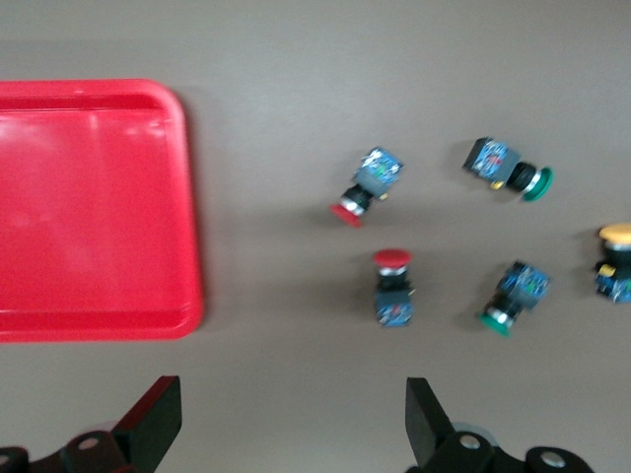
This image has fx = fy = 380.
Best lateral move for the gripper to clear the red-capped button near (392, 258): left.
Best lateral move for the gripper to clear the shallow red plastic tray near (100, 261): right.
